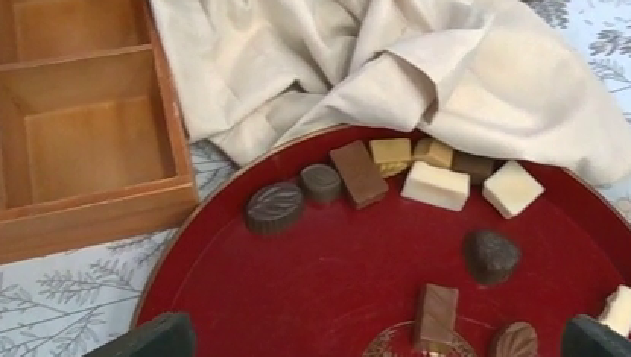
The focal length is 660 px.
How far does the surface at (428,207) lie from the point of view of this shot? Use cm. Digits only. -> 38.2
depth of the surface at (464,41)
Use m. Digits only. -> 0.348
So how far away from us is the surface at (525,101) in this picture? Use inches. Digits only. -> 15.1
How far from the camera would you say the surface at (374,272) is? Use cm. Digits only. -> 36.3
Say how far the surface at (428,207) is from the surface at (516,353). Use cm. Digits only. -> 9.9
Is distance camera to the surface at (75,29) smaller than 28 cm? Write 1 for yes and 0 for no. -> 0
